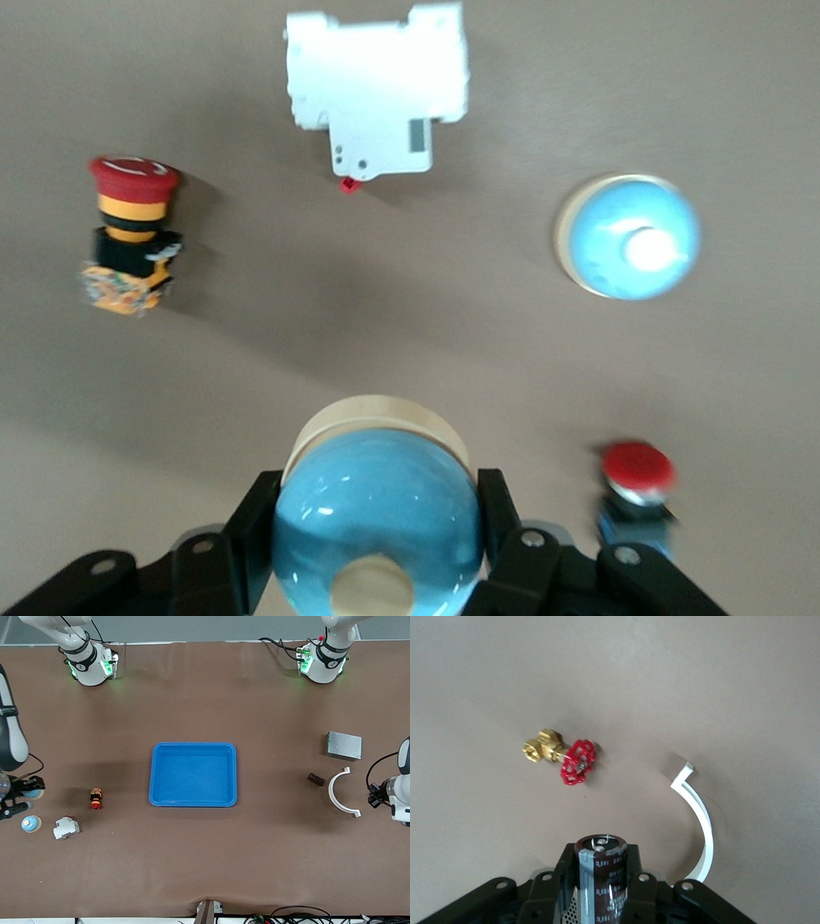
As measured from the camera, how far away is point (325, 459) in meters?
0.127

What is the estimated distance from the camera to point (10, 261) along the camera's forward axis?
0.285 metres

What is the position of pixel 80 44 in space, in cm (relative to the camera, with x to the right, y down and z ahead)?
(-16.6, -13.3, 24.5)

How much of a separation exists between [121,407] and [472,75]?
0.288 metres

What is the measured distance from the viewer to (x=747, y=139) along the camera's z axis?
24.4 centimetres

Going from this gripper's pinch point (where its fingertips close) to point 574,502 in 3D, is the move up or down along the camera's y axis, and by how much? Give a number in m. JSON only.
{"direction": "down", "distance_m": 0.064}

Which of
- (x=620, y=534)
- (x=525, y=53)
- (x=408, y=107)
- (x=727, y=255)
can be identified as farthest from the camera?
(x=620, y=534)

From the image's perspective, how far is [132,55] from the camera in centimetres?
24.6

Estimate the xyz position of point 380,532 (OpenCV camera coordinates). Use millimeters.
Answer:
(-7, 52, 115)

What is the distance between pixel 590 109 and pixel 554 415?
0.171 meters

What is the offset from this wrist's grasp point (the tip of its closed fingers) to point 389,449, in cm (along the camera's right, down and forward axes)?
(0.5, -2.4, -3.8)

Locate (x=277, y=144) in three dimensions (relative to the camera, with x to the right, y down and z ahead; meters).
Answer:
(-0.070, -0.086, 0.257)

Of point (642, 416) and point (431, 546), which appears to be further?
point (642, 416)

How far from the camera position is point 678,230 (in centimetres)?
22.8

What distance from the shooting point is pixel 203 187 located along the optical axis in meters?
0.266

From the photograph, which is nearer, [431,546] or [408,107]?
[431,546]

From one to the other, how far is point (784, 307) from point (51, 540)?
19.72 inches

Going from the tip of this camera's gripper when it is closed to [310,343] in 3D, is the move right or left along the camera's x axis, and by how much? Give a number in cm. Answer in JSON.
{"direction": "left", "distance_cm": 4.9}

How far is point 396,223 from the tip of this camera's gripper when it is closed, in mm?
148

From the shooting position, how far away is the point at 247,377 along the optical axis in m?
0.302

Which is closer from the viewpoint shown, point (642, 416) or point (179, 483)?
point (642, 416)

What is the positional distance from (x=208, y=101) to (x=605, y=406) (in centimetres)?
27.7

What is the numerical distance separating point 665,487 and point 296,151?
0.898 feet

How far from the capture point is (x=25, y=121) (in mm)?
259

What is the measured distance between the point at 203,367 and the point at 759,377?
32.7 cm

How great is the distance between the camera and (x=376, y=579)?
11.1cm

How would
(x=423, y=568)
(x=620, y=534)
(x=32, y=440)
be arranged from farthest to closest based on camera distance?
(x=32, y=440) > (x=620, y=534) > (x=423, y=568)
